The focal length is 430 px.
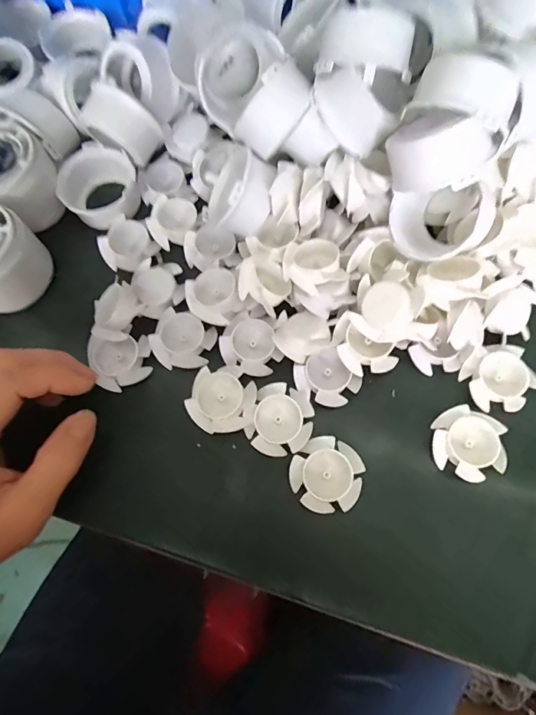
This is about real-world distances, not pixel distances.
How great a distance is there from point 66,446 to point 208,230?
0.16 metres

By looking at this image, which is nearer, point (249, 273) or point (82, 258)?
point (249, 273)

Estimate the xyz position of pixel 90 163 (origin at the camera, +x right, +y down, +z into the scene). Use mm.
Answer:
(-127, -139, 301)

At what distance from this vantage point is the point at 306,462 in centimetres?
24.8

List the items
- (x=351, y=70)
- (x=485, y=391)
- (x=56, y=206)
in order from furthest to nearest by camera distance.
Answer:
(x=56, y=206) → (x=485, y=391) → (x=351, y=70)

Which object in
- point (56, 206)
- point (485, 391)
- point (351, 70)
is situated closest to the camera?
point (351, 70)

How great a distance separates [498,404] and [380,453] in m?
0.08

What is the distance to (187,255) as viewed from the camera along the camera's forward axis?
0.29 m

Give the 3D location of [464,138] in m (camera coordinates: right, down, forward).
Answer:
(0.097, -0.108, 0.211)

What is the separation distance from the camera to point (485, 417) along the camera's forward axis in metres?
0.25

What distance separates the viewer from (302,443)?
0.838ft

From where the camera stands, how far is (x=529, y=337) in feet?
0.89

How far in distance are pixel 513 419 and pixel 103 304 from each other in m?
0.26

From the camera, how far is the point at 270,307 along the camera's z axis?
0.26m

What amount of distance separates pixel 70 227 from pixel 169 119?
10.3 centimetres

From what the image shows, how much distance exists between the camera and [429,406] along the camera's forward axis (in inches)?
10.74

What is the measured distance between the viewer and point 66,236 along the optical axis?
298mm

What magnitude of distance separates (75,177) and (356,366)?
23.2cm

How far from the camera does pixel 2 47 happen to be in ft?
1.05

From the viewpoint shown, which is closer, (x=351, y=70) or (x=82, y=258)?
(x=351, y=70)

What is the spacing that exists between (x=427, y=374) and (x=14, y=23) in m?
0.44

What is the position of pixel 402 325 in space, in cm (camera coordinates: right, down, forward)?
(7.5, -1.8, 24.2)

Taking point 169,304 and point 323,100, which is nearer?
point 323,100
